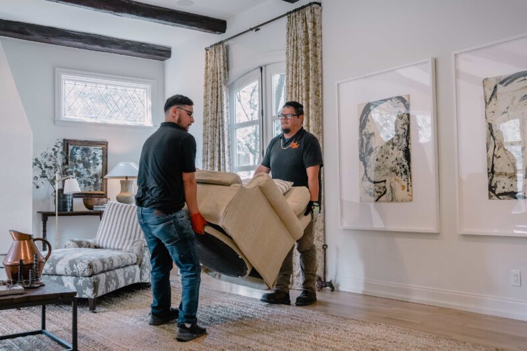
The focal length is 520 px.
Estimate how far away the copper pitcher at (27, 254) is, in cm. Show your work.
Edge pixels: (14, 230), (14, 281)
Physical span: about 30.8 cm
Span in pixels = 281 - 230 = 51 px
Depth = focal length * physical span / span in pixels = 520 * 30.8 / 51 = 314.0 cm
